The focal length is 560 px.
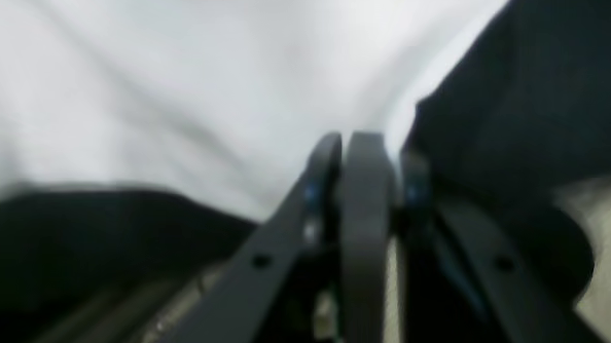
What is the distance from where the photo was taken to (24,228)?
0.631ft

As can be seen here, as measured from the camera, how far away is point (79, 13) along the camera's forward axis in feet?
0.574

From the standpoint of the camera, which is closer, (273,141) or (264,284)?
(264,284)

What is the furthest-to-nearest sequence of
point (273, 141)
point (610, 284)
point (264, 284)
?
point (610, 284) > point (273, 141) > point (264, 284)

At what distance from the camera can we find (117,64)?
0.552 ft

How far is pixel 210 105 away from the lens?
0.510 ft

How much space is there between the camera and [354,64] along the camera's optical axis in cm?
15.7

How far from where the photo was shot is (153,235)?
171 mm

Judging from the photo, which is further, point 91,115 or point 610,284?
point 610,284

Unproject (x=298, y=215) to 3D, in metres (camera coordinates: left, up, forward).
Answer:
(0.001, -0.007, 0.094)

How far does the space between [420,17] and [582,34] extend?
0.044 metres

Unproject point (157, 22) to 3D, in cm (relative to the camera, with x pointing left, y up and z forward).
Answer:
(4.0, 4.1, 16.8)

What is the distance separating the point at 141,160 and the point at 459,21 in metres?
0.096

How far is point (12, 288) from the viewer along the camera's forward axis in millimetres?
204

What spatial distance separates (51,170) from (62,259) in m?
0.032

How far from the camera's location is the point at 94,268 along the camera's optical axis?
0.611ft

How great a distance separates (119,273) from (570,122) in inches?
5.60

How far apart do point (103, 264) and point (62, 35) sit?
6.9 centimetres

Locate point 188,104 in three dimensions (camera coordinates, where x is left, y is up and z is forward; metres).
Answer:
(0.030, 0.017, 0.157)

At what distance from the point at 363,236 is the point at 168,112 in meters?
0.089

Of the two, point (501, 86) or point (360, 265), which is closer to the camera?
point (360, 265)

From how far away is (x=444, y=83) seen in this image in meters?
0.157

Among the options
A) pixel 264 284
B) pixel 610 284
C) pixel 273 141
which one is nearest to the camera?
pixel 264 284
